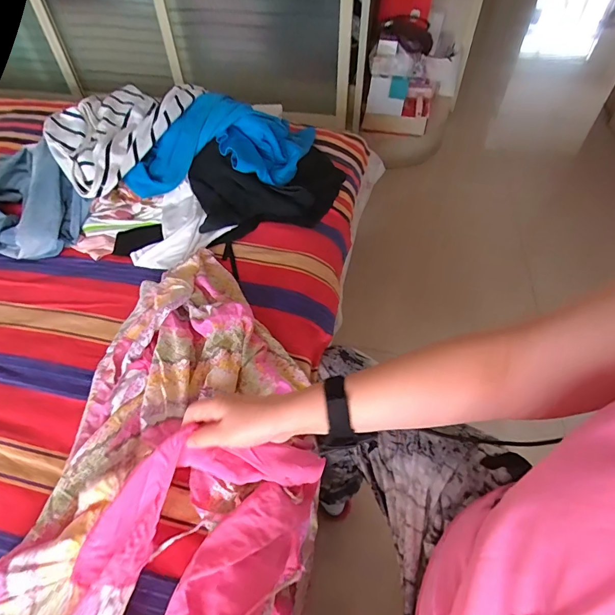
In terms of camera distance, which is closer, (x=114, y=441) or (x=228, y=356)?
(x=114, y=441)

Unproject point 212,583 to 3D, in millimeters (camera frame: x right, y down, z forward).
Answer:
(-101, 293, 426)

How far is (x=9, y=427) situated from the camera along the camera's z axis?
56.2 cm

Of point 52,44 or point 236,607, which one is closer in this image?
point 236,607

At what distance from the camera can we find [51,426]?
0.561 meters

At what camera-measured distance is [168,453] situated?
1.428ft

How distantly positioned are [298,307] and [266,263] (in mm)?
120

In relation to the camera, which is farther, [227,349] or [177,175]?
[177,175]

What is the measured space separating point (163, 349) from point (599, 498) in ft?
1.766

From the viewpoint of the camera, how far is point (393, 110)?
181.5 cm

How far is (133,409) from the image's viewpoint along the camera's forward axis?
1.822 ft

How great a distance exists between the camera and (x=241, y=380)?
58.7cm

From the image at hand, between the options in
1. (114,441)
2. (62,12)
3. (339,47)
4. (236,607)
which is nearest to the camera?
(236,607)

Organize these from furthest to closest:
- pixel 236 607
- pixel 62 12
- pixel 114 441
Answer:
pixel 62 12 → pixel 114 441 → pixel 236 607

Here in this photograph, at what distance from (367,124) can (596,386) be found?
5.870 feet

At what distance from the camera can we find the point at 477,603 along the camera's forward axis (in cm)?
26.7

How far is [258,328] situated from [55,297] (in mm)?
376

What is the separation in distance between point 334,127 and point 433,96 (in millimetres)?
600

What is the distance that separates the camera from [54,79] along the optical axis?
6.056 feet

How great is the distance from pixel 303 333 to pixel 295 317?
0.106 ft

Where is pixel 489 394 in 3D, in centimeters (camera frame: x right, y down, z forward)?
(16.8, 8.0, 36.8)

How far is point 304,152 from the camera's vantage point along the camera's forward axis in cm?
93.5

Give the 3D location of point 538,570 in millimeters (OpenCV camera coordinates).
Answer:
(126, 144, 218)
